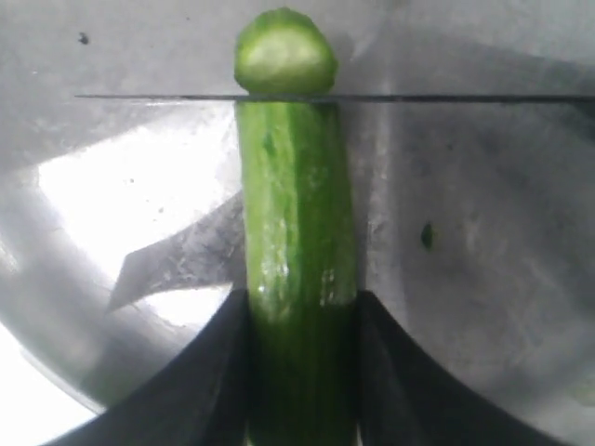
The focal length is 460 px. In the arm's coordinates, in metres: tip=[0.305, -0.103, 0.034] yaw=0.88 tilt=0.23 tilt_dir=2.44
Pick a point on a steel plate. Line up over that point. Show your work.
Steel plate: pixel (484, 279)
Spot straight below the gripper: (302, 324)
Error right in the picture ≈ 0.052 m
Error up in the picture ≈ 0.009 m
Picture right, in the arm's axes = (cos(yaw), sin(yaw)) = (cos(0.88), sin(0.88)) = (0.637, 0.771)
Picture up, in the arm's axes = (-sin(yaw), cos(yaw)) = (-0.771, 0.637)
Move = error right * picture right + error up * picture up = 0.052 * (0.637, 0.771) + 0.009 * (-0.771, 0.637) = (0.026, 0.046) m
New position = tip + move = (0.305, -0.103) + (0.026, 0.046) = (0.331, -0.057) m
Length of the move = sqrt(0.026^2 + 0.046^2) = 0.053 m
Lined up already (within 0.02 m)? 0.053 >= 0.02, so no
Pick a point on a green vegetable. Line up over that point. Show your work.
Green vegetable: pixel (297, 231)
Spot straight below the gripper: (302, 324)
Error right in the picture ≈ -0.002 m
Error up in the picture ≈ 0.029 m
Picture right, in the arm's axes = (cos(yaw), sin(yaw)) = (cos(0.88), sin(0.88)) = (0.637, 0.771)
Picture up, in the arm's axes = (-sin(yaw), cos(yaw)) = (-0.771, 0.637)
Move = error right * picture right + error up * picture up = -0.002 * (0.637, 0.771) + 0.029 * (-0.771, 0.637) = (-0.024, 0.017) m
New position = tip + move = (0.305, -0.103) + (-0.024, 0.017) = (0.281, -0.086) m
Length of the move = sqrt((-0.024)^2 + 0.017^2) = 0.029 m
Lined up already (within 0.02 m)? 0.029 >= 0.02, so no
